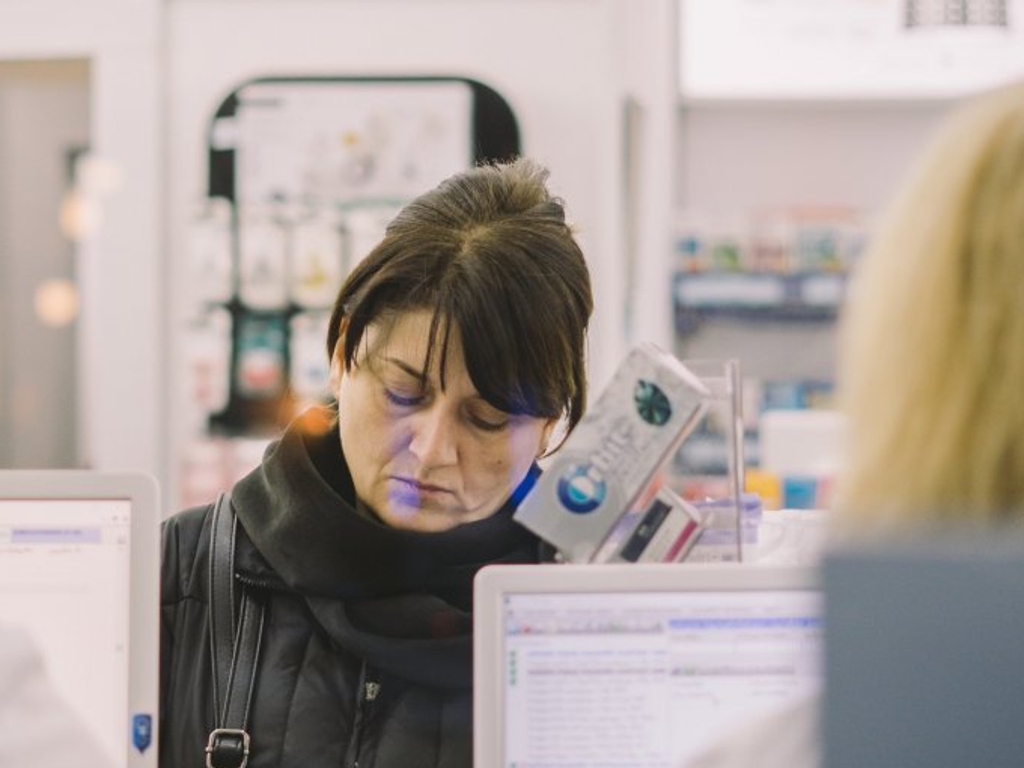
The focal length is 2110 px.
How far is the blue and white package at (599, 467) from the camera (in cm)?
169.2
